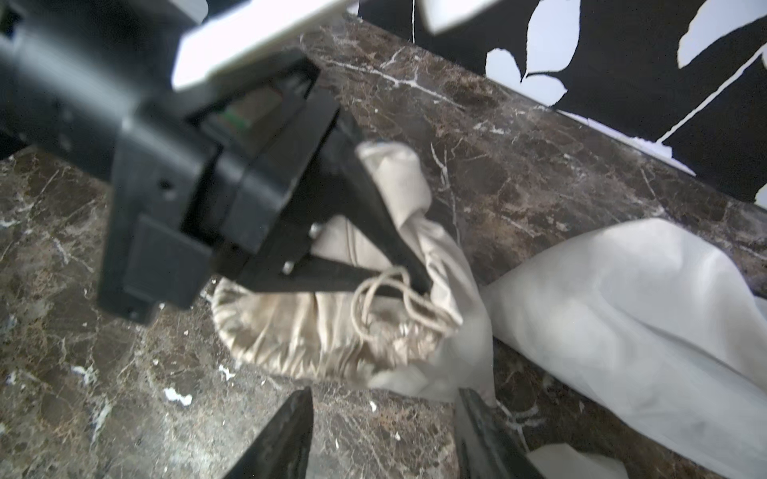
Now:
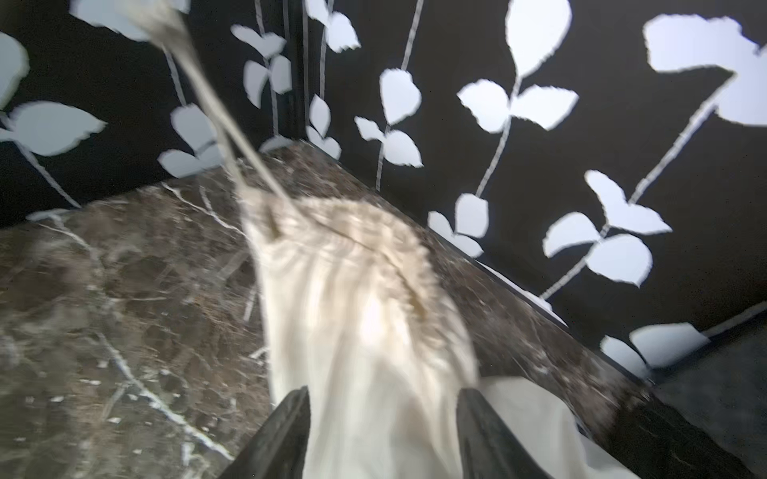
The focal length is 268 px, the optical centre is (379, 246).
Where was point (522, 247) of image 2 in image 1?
[635, 64]
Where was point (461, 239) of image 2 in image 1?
[534, 82]
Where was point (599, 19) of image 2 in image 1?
out of view
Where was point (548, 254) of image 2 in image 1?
[683, 62]
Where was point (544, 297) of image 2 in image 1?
[663, 139]
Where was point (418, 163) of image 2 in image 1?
out of view
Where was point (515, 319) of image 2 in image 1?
[617, 172]
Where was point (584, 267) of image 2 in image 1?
[755, 66]
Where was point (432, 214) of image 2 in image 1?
[491, 56]
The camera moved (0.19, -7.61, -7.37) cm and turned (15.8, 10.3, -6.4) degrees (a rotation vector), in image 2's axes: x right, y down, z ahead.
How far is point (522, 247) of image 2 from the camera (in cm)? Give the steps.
Match in image 1: (635, 64)
Lens distortion: small, but non-square pixels can throw off triangulation
Estimated depth ~ 51.0 cm
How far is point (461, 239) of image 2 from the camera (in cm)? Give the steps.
Match in image 1: (534, 82)
Lens distortion: small, but non-square pixels can throw off triangulation
Estimated depth ~ 59.5 cm
